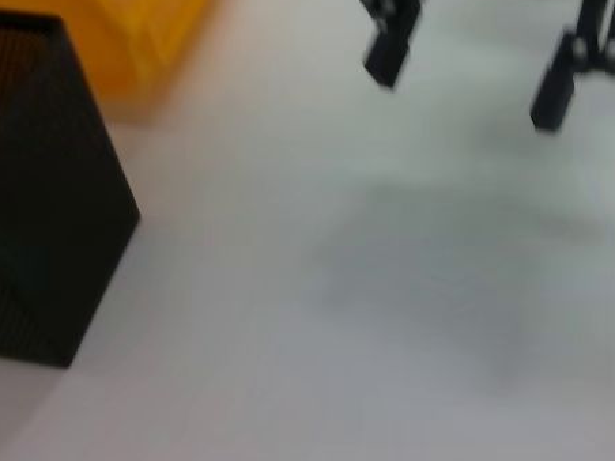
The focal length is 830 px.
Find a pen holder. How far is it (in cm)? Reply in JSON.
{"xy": [12, 207], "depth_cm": 25.2}
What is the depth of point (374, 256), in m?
0.333
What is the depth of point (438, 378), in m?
0.297
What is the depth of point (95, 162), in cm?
30.1
